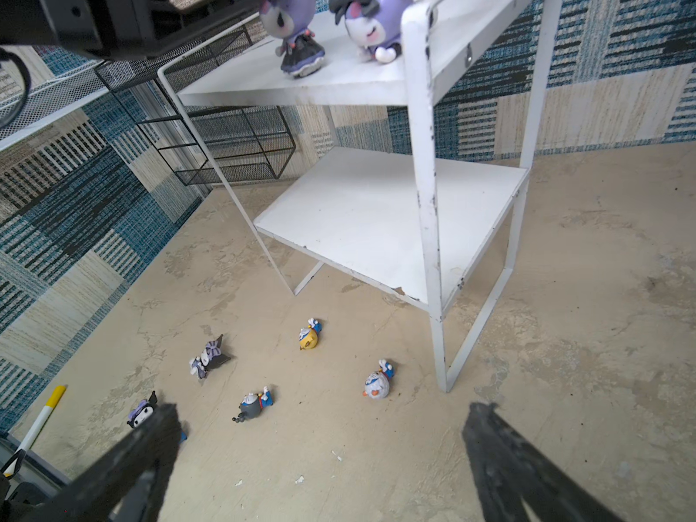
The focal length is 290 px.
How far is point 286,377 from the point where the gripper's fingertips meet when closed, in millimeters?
364

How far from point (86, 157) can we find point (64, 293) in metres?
0.304

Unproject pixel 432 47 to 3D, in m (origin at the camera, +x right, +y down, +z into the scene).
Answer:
(0.043, -0.104, 0.156)

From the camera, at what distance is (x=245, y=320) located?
20.57 inches

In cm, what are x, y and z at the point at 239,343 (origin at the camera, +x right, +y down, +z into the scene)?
(-18.8, 13.3, 49.3)

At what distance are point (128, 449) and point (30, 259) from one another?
2.608 feet

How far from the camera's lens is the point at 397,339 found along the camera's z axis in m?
0.427

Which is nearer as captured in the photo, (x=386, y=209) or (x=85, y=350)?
(x=386, y=209)

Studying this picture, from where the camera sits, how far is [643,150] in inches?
21.25

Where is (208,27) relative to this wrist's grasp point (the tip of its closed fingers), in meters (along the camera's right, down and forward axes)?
(-0.056, -0.152, 0.037)

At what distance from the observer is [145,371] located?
50.5 centimetres

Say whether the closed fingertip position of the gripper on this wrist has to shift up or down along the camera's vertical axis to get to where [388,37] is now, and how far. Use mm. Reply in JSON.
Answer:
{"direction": "up", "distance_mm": 156}

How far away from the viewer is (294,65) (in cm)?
18.3

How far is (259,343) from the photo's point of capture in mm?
482

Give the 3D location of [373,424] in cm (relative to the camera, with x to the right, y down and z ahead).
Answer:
(2.9, 18.6, 36.3)

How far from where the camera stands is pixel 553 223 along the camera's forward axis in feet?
1.602

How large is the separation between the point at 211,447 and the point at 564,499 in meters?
0.445

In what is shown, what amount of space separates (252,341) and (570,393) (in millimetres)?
429

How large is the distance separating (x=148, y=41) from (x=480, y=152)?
0.675 meters

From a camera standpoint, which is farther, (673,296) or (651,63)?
(651,63)

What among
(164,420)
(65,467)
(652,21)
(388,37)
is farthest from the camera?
(652,21)

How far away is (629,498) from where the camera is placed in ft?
0.919

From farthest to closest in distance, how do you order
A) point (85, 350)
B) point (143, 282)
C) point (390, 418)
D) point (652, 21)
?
point (143, 282) > point (85, 350) > point (652, 21) > point (390, 418)

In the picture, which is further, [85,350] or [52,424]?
[85,350]

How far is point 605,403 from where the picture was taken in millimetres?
327

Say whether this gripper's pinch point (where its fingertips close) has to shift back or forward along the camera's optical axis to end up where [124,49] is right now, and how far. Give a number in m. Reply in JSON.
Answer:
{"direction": "forward", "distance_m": 0.020}

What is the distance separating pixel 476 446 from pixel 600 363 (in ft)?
1.162
